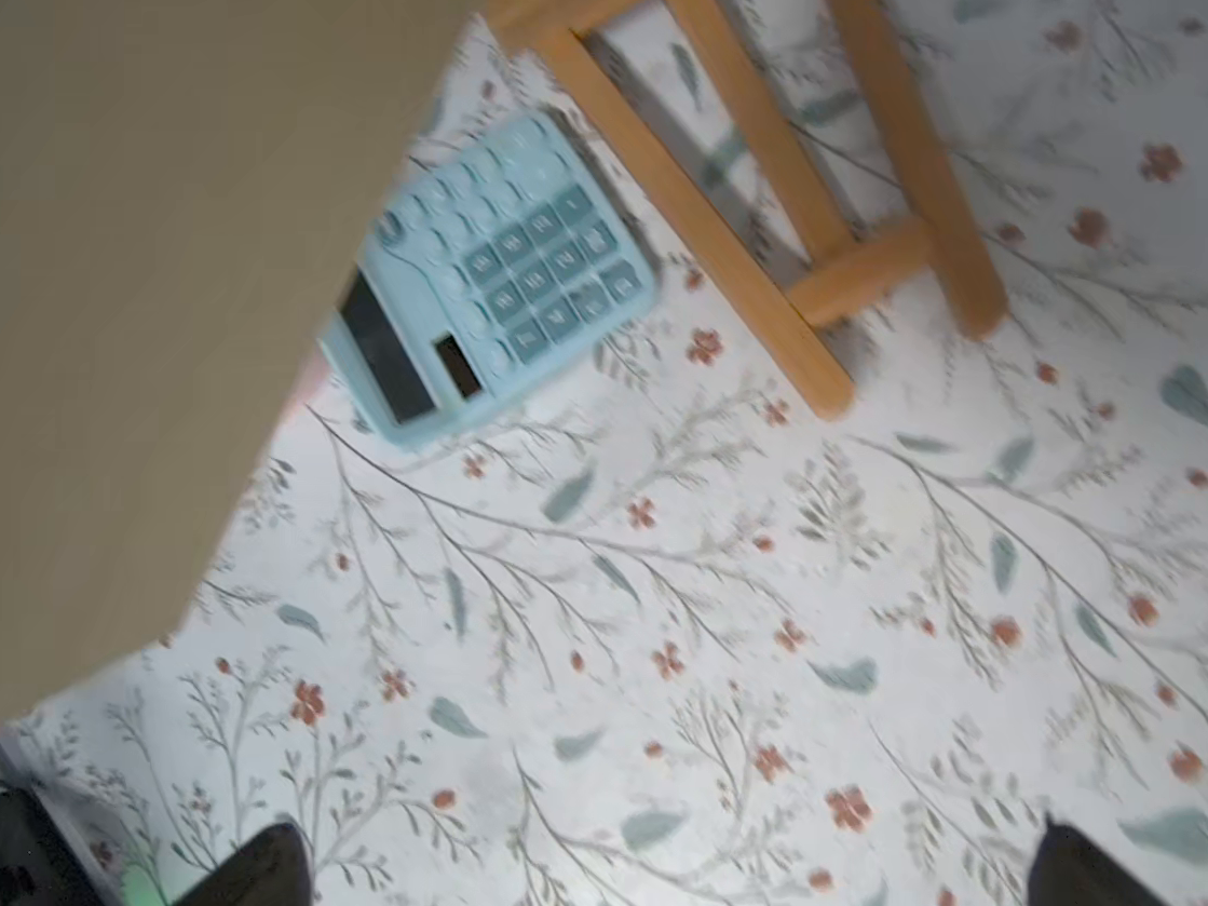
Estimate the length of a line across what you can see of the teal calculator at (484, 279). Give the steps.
Real size ≈ 14.6 cm
Edge pixels: (338, 373), (608, 200)
Apparent size = √((608 − 338)² + (373 − 200)²) = 321 px
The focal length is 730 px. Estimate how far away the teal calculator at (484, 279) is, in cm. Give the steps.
Depth = focal length × real size ÷ apparent size = 730 × 14.6 ÷ 321 = 33.2 cm
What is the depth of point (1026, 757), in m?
0.290
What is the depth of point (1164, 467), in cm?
29.7
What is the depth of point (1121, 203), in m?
0.317
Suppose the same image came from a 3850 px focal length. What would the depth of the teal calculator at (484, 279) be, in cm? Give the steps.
Depth = focal length × real size ÷ apparent size = 3850 × 14.6 ÷ 321 = 175.1 cm
